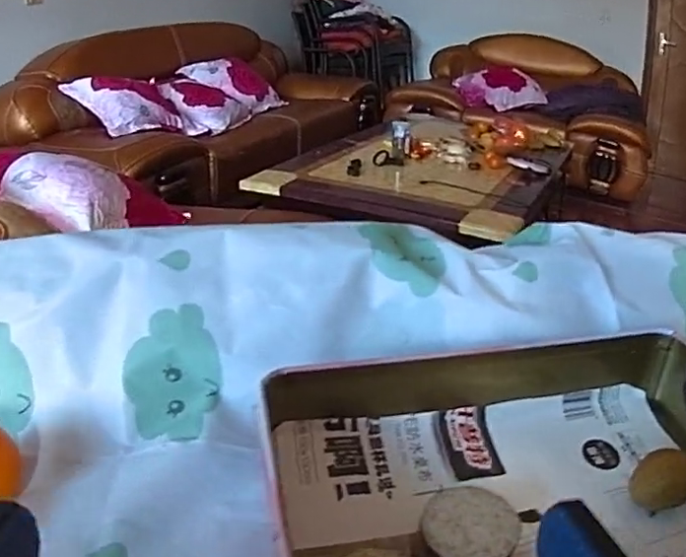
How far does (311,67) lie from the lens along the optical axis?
13.280 feet

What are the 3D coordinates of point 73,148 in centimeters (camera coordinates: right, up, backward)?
(-95.7, 48.7, -198.8)

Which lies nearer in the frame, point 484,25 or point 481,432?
point 481,432

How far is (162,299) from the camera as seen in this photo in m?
0.264

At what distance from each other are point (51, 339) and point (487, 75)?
11.820ft

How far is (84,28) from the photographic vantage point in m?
2.632

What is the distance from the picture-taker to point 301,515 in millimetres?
211

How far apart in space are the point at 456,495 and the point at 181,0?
3623 mm

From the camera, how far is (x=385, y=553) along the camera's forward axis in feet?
0.536

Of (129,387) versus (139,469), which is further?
(129,387)

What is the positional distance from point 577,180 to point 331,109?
1390 mm

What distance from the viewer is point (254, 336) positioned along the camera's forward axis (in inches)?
10.34

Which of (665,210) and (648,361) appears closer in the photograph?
(648,361)

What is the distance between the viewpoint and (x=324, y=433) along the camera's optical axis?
0.240 metres

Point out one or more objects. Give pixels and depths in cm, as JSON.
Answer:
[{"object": "coffee table", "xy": [402, 178], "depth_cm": 174.1}]

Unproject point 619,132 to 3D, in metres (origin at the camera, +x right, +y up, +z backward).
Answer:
(1.514, 0.814, -2.990)

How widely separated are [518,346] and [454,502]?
86 mm

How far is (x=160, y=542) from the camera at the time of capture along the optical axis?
0.195m
